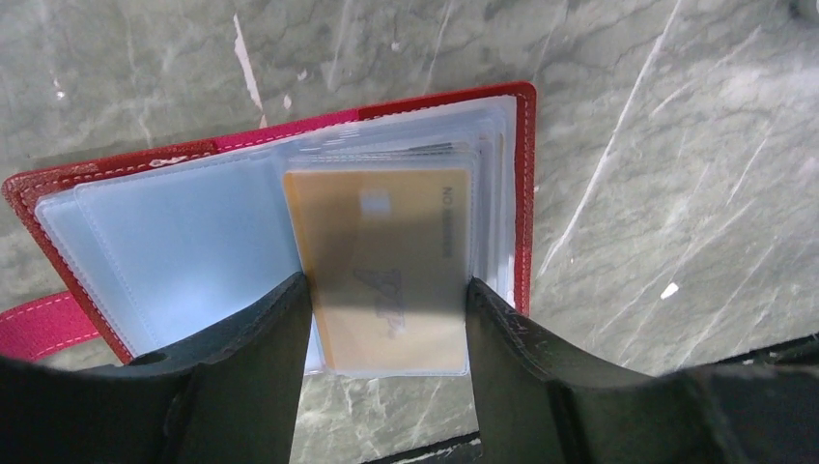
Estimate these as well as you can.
Distance, please: fingertips to the tan-orange card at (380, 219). No need to be exact.
33 millimeters
